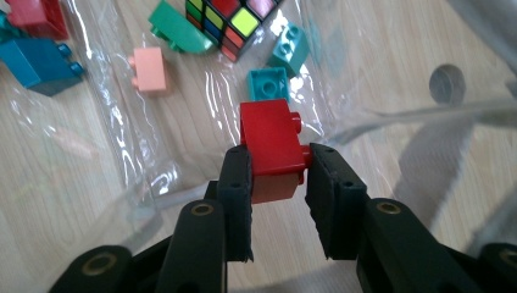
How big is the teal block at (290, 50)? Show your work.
True size ≈ 3.3 cm
Endpoints: (283, 66), (301, 30)
Apparent size = sqrt((301 - 283)^2 + (66 - 30)^2) = 40 px
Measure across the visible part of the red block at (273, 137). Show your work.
True size ≈ 3.7 cm
Endpoints: (267, 102), (285, 198)
Apparent size = sqrt((285 - 267)^2 + (198 - 102)^2) = 98 px
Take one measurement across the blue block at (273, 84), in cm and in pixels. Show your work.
True size ≈ 3.4 cm
Endpoints: (249, 84), (288, 84)
Apparent size = 288 - 249 = 39 px
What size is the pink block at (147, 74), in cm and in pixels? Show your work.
True size ≈ 3.1 cm
Endpoints: (144, 48), (150, 91)
Apparent size = sqrt((150 - 144)^2 + (91 - 48)^2) = 43 px
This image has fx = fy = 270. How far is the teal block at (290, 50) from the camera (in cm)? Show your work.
Distance = focal length * true size / apparent size = 270 * 3.3 / 40 = 22.3 cm
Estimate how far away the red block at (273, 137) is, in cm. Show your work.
Distance = focal length * true size / apparent size = 270 * 3.7 / 98 = 10.2 cm
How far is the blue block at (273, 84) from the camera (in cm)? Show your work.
Distance = focal length * true size / apparent size = 270 * 3.4 / 39 = 23.5 cm
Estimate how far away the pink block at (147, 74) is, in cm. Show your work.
Distance = focal length * true size / apparent size = 270 * 3.1 / 43 = 19.5 cm
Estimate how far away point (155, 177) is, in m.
0.229
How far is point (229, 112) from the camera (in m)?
0.241
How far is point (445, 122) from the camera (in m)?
0.295
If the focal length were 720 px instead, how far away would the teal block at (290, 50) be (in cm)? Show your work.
Distance = focal length * true size / apparent size = 720 * 3.3 / 40 = 59.4 cm
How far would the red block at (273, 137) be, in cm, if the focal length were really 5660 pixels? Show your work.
Distance = focal length * true size / apparent size = 5660 * 3.7 / 98 = 213.7 cm
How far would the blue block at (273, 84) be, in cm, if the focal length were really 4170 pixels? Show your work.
Distance = focal length * true size / apparent size = 4170 * 3.4 / 39 = 363.5 cm
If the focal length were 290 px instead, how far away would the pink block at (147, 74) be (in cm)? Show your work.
Distance = focal length * true size / apparent size = 290 * 3.1 / 43 = 20.9 cm
